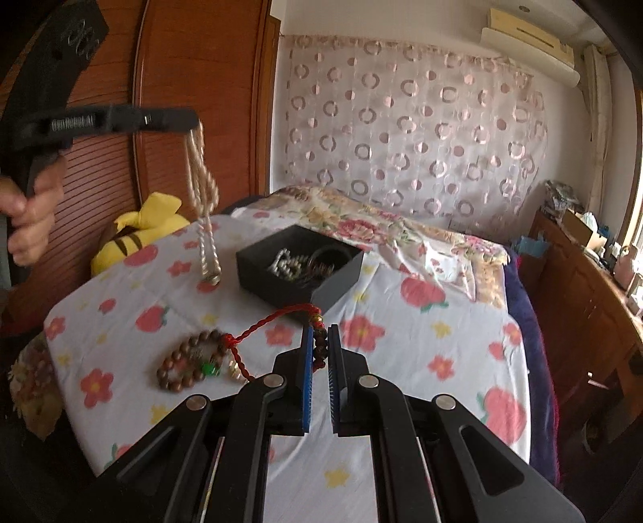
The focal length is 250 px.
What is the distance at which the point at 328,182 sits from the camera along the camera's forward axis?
7.208 feet

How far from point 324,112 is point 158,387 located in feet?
7.382

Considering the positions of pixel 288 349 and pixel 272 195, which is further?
pixel 272 195

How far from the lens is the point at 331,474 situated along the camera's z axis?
6.11 inches

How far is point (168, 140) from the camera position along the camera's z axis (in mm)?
754

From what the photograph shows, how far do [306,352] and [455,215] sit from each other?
7.133 ft

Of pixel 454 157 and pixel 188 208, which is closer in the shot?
pixel 188 208

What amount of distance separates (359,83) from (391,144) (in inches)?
23.97

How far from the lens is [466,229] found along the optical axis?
6.079 ft

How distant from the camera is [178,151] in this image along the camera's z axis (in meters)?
0.824

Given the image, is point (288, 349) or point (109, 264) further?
point (109, 264)

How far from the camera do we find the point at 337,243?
37.0 centimetres

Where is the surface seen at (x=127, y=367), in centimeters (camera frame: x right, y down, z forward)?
(-22.4, 11.0, 20.5)

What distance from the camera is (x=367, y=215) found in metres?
1.355

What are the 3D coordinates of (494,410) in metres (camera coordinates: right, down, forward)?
(0.200, 0.159, 0.197)

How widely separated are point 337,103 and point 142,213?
6.066 feet

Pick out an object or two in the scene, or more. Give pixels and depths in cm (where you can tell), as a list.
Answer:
- brown bead bracelet (189,362)
- bed (462,322): 31.9 cm
- red cord bracelet (277,318)
- black box (299,266): 37.2 cm

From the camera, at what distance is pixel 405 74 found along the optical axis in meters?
1.413
